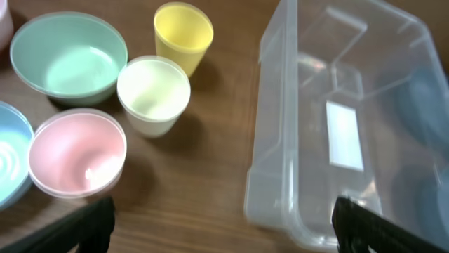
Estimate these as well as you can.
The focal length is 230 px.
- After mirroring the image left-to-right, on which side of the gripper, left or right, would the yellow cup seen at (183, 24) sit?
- Right.
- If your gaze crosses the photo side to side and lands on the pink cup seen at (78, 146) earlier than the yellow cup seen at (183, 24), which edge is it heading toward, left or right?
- Right.
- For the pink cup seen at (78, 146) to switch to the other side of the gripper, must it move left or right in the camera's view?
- Right.
